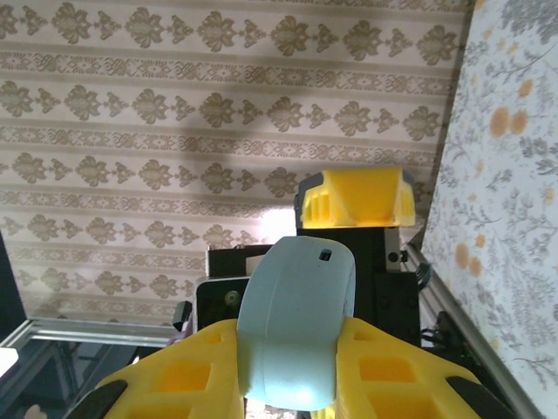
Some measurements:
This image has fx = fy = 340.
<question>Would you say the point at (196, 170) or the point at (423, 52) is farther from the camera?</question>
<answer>point at (196, 170)</answer>
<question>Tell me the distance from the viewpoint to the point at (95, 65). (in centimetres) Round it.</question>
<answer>66</answer>
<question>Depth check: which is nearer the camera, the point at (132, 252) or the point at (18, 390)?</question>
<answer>point at (132, 252)</answer>
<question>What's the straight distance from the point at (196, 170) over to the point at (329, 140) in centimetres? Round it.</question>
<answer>29</answer>
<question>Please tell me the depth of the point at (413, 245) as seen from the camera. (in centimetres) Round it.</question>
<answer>75</answer>
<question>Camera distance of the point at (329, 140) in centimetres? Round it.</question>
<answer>69</answer>
